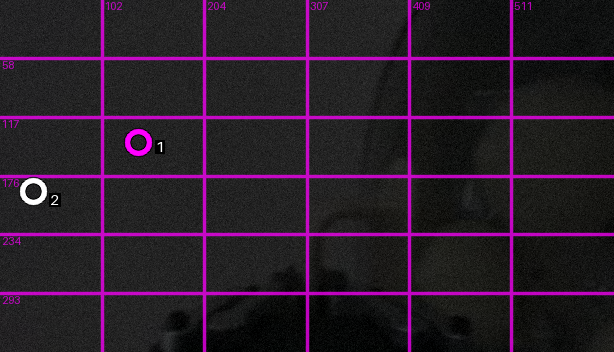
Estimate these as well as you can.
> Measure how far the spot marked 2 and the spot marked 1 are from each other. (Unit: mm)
Approx. 136 mm.
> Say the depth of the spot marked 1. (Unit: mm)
Approx. 479 mm.
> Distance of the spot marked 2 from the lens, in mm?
Approx. 478 mm.
